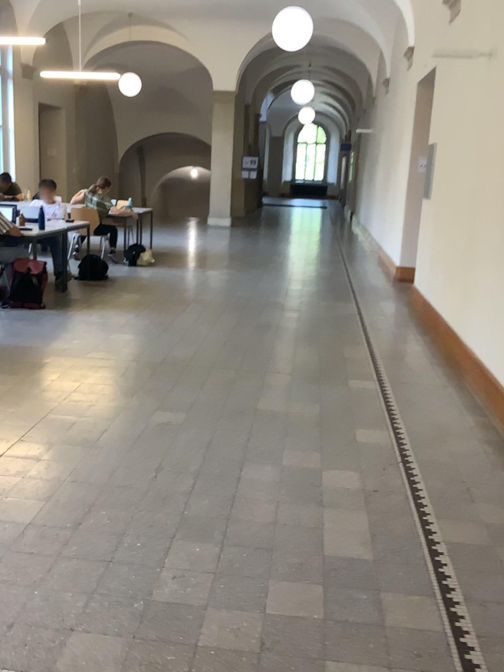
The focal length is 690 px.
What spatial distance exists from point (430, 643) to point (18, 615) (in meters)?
1.34

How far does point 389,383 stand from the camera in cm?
487

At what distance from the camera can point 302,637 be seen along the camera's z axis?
2.25 meters

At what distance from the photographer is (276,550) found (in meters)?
2.76

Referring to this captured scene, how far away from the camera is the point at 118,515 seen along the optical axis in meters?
2.96

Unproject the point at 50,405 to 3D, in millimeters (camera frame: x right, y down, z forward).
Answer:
(-1211, 419, 4142)

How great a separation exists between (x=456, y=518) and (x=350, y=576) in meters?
0.72

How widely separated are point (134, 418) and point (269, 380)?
1145mm

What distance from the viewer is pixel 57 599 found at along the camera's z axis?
2379 mm

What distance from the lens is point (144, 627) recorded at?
2.26 meters

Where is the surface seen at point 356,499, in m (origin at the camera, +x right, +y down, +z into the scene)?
(0.49, 0.76, 3.23)

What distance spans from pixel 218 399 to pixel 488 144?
255 cm

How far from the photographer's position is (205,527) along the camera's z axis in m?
2.90

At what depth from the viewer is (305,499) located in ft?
10.5

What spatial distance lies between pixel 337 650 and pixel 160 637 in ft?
1.83

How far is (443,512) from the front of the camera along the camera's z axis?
3.14 meters

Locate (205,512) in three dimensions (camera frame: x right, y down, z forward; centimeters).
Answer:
(-20, 77, 303)
